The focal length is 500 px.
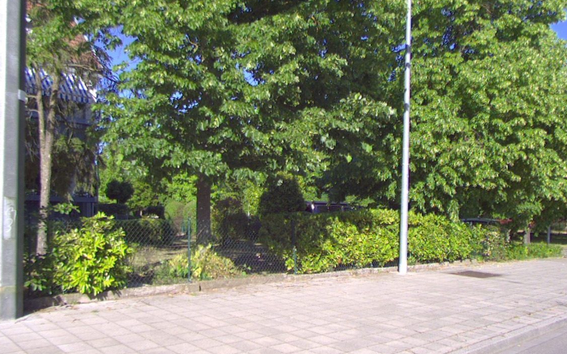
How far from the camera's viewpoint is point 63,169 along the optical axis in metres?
11.9

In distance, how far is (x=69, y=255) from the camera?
6724mm

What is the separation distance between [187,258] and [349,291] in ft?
10.1

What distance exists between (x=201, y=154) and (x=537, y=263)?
39.9 ft

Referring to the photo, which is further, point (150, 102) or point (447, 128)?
point (447, 128)

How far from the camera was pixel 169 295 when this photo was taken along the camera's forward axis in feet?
24.2

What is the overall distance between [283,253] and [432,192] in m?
5.42

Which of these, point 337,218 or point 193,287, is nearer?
point 193,287

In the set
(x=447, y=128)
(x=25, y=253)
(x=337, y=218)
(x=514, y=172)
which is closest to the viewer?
(x=25, y=253)

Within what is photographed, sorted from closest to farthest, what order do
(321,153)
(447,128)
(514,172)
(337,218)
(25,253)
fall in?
(25,253)
(321,153)
(337,218)
(447,128)
(514,172)

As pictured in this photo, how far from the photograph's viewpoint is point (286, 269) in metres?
10.5

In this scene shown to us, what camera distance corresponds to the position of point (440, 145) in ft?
42.8

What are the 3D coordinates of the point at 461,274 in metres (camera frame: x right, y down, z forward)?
(4.10, 2.18, 11.80)

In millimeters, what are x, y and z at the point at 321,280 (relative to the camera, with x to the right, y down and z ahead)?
(729, 1916, 9515)

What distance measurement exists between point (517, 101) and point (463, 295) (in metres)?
6.39

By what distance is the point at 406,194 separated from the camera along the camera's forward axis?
12121 mm

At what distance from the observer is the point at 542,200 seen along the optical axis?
18.9 meters

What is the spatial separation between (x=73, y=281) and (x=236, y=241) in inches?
452

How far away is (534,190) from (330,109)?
33.2 feet

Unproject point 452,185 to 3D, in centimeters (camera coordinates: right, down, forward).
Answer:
(426, 23, 1302)

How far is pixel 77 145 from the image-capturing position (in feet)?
36.8

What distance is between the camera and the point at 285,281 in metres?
9.28

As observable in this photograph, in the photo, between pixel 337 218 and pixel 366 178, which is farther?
pixel 366 178
